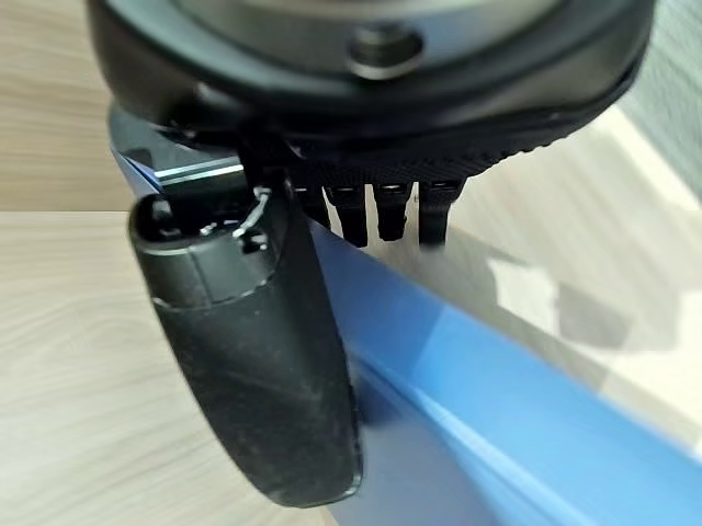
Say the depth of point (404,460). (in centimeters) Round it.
10 centimeters.
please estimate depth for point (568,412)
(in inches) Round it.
Looks like 3 inches.
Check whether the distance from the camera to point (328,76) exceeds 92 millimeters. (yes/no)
no
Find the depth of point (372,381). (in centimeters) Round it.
It's about 9 centimeters away.
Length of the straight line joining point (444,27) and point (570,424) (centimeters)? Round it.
roughly 8 centimeters
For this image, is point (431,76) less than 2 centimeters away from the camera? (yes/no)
no
